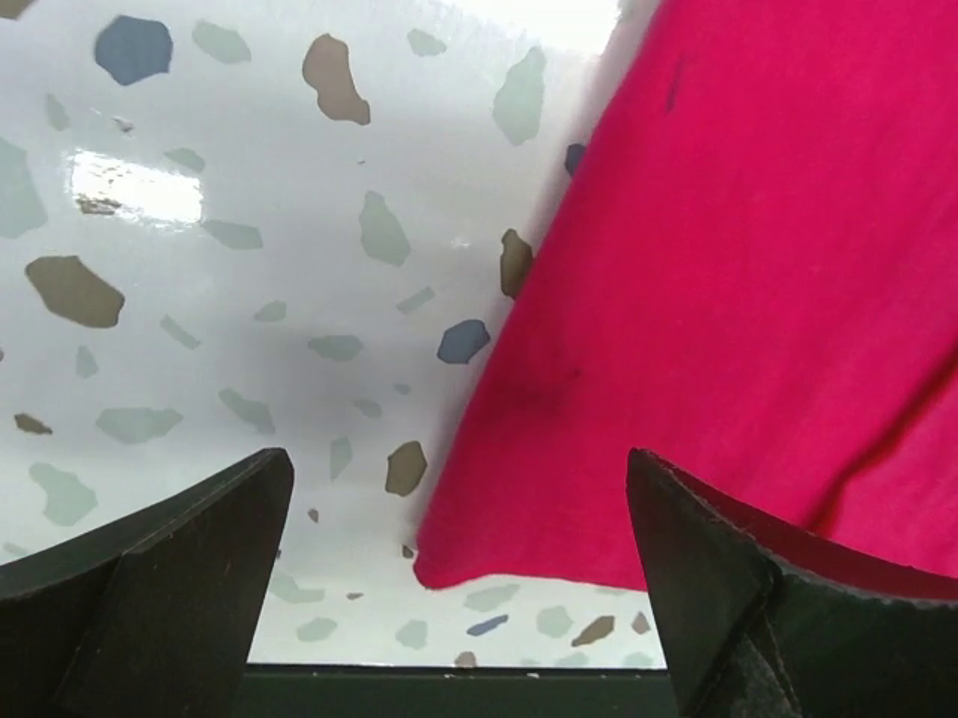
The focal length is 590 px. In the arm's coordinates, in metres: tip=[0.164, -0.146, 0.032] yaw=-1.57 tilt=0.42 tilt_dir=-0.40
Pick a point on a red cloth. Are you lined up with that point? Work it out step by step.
Red cloth: pixel (737, 310)
Spot straight below the gripper: (443, 405)
Error right in the image ≈ 0.089 m
Error up in the image ≈ 0.026 m
Image right, in the arm's axes = (cos(yaw), sin(yaw)) = (cos(-1.57), sin(-1.57)) = (0.001, -1.000)
Image up, in the arm's axes = (-sin(yaw), cos(yaw)) = (1.000, 0.001)
Move = error right * image right + error up * image up = 0.089 * (0.001, -1.000) + 0.026 * (1.000, 0.001) = (0.026, -0.089) m
New position = tip + move = (0.164, -0.146) + (0.026, -0.089) = (0.190, -0.235) m
Distance to move = sqrt(0.026^2 + (-0.089)^2) = 0.093 m
Lined up (within 0.02 m)? 0.093 >= 0.02, so no
